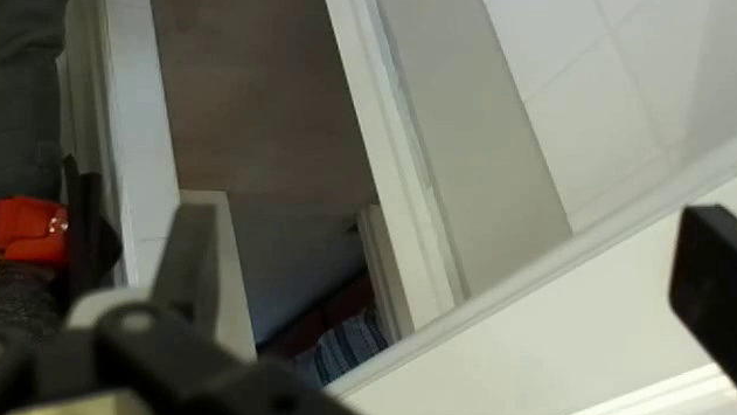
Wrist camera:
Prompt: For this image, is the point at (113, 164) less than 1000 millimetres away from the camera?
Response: nope

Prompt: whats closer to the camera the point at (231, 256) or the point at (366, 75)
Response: The point at (366, 75) sits closer.

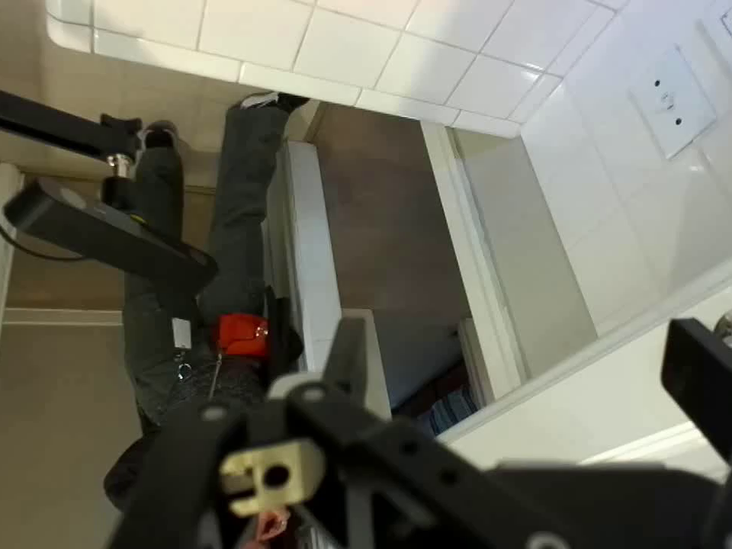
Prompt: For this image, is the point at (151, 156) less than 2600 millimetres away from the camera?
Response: yep

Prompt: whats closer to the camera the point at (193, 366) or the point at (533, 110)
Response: The point at (533, 110) sits closer.

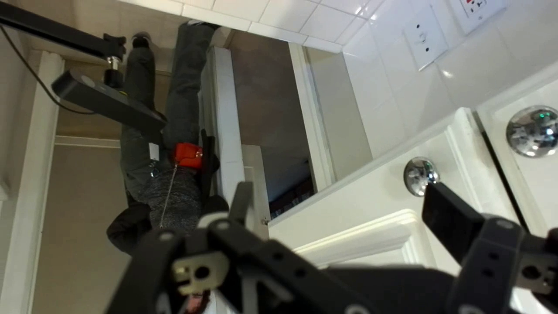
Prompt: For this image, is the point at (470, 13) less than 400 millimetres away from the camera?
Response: nope

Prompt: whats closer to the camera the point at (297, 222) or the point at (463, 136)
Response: The point at (463, 136) sits closer.

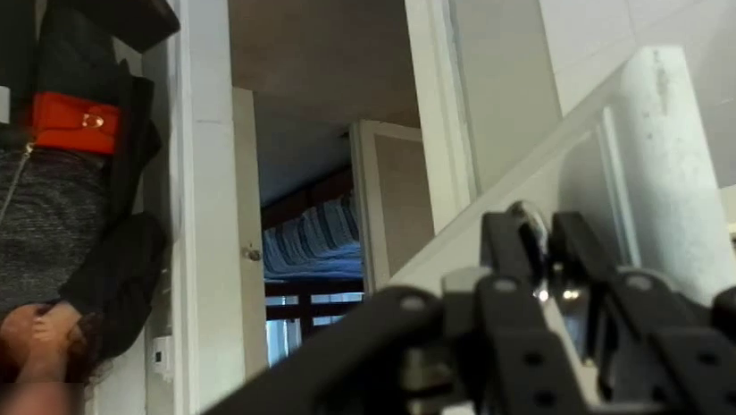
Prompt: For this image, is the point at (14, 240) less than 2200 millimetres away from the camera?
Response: yep

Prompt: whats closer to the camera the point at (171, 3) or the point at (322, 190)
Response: The point at (171, 3) sits closer.

